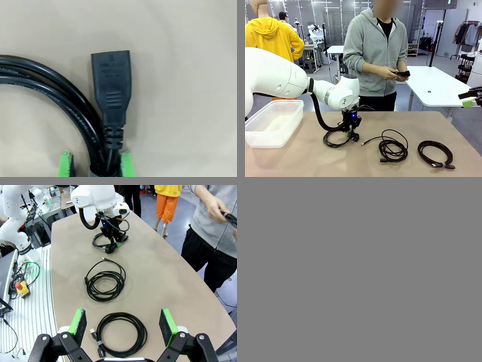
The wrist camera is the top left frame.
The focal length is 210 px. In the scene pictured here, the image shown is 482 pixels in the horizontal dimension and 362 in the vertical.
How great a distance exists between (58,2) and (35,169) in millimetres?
118

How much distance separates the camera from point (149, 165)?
15.3cm

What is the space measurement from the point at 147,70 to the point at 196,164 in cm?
8.7

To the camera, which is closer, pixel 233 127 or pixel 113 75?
pixel 113 75

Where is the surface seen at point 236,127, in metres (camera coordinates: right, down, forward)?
(0.097, 0.029, 0.156)

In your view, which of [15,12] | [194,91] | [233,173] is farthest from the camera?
[233,173]

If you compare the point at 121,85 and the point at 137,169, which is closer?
the point at 121,85

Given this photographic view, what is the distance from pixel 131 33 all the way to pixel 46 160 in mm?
106

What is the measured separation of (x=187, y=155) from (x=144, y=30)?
0.098 metres

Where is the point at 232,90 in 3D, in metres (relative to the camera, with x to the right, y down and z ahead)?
(0.087, 0.000, 0.149)

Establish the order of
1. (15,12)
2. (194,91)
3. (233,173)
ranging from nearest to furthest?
(15,12)
(194,91)
(233,173)

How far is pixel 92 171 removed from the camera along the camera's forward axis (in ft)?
0.434

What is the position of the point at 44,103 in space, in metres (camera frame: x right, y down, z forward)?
(-0.048, 0.009, 0.135)

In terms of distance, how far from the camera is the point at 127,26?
5.18 inches

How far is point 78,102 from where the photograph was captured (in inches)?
5.15

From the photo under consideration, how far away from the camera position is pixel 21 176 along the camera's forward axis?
0.143 metres

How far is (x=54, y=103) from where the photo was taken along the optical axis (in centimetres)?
13.6

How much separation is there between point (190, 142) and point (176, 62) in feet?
0.200

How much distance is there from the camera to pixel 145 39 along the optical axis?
0.134m

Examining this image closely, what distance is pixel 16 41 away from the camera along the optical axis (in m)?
0.125

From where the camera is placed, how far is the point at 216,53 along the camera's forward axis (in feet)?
0.465

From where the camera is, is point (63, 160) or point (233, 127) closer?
point (63, 160)

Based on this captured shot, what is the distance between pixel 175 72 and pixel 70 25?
0.073 metres
